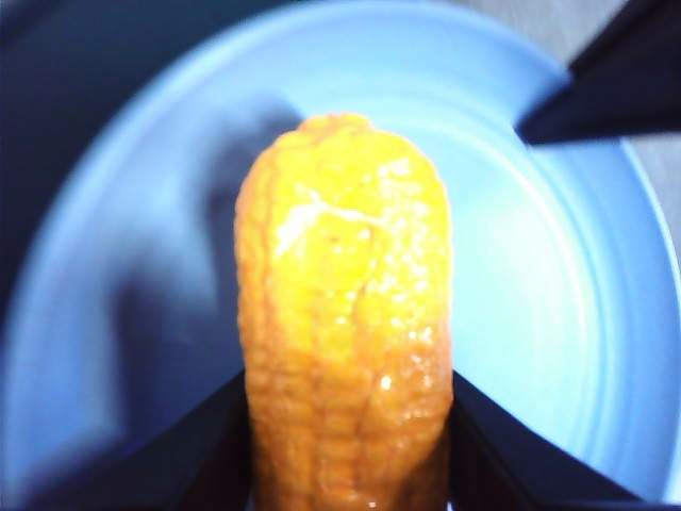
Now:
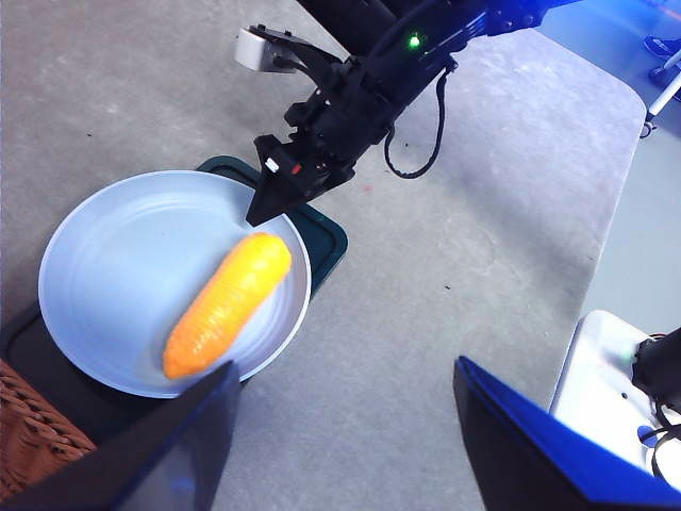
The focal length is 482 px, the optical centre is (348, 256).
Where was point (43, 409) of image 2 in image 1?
out of view
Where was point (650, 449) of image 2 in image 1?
out of view
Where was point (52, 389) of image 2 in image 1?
out of view
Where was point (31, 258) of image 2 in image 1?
out of view
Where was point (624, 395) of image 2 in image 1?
out of view
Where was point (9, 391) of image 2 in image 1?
out of view
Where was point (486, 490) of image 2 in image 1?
on the gripper
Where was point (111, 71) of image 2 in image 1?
out of view
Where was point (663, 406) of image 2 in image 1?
out of view
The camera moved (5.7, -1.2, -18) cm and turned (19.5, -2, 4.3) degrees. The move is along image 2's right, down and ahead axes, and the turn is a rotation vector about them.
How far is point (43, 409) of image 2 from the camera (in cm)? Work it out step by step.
In image 1: out of view, so can't triangulate
Depth by eye ≈ 28.5 cm
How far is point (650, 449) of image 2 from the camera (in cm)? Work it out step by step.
In image 1: out of view, so can't triangulate
Depth by eye ≈ 43.1 cm
